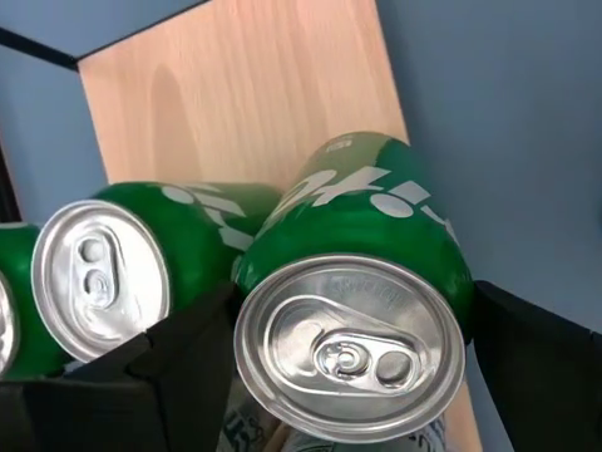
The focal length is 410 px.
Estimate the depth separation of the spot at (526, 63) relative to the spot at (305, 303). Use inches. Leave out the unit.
5.6
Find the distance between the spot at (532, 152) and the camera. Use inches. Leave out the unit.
9.3
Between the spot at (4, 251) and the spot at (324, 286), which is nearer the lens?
spot at (324, 286)
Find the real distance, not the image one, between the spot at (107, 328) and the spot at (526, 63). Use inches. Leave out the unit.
10.1
